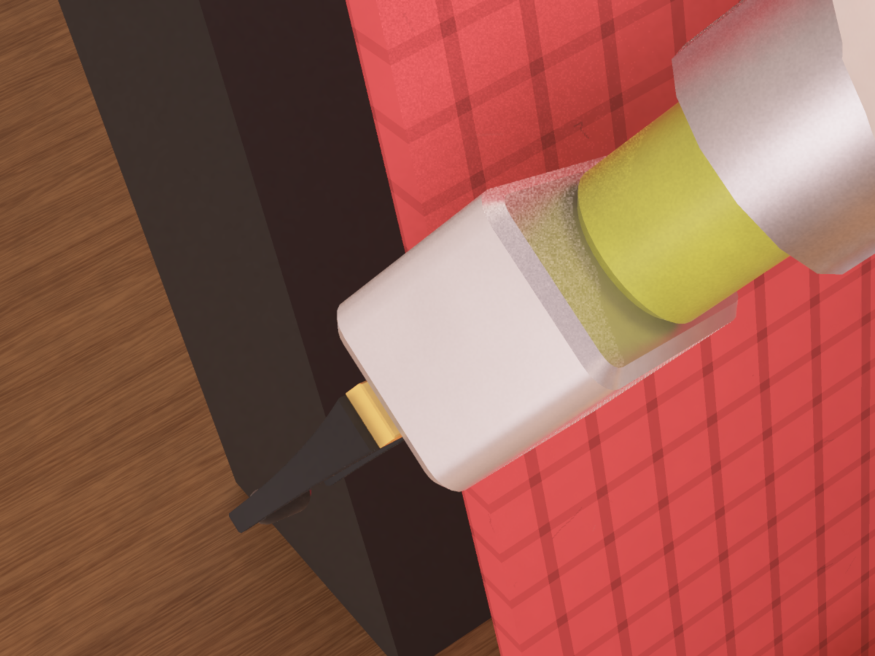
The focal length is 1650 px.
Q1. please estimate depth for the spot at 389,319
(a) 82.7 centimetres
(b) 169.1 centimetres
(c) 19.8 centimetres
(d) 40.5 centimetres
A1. (d)

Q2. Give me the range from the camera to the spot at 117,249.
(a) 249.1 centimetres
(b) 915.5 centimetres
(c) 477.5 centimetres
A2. (a)

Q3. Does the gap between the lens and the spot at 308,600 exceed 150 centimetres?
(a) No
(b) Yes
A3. (b)

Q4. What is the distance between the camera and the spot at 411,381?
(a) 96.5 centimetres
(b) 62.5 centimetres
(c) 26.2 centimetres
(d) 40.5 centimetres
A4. (d)

